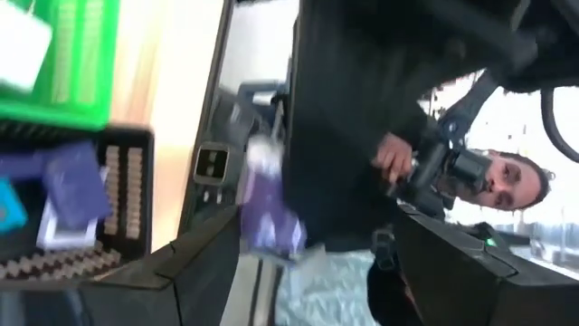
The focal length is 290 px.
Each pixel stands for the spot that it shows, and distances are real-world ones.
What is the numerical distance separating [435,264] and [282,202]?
5.1cm

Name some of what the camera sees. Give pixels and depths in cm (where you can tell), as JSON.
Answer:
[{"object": "black tray", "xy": [118, 189], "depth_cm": 24.9}, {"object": "person", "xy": [507, 181]}]

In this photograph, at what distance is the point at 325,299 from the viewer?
6.731 ft

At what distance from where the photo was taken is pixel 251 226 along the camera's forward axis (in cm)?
10.4

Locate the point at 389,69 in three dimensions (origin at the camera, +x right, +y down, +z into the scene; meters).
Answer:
(0.027, -0.027, 0.082)

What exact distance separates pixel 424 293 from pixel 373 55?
70 millimetres

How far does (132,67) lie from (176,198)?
0.15 metres

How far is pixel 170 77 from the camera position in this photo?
31.8 centimetres

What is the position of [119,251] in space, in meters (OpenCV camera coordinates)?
(-0.144, 0.071, 0.243)

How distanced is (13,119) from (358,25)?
0.19 metres

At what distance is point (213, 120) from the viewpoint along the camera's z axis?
0.38 meters

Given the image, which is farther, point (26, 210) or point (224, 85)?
point (224, 85)

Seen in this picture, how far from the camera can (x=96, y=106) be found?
0.20 meters

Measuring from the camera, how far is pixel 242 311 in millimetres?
1824

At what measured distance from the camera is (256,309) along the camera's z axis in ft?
6.41

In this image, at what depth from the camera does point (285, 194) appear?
0.336ft

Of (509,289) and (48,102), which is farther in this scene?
(48,102)

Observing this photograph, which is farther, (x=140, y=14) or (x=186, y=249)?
(x=140, y=14)
